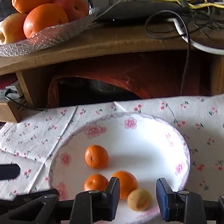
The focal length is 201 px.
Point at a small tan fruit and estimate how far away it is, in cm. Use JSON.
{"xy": [139, 200], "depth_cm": 20.7}
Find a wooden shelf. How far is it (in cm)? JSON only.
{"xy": [108, 43], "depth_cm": 29.3}
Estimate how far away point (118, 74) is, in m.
0.394
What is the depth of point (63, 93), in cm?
44.4
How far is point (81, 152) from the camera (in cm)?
29.3
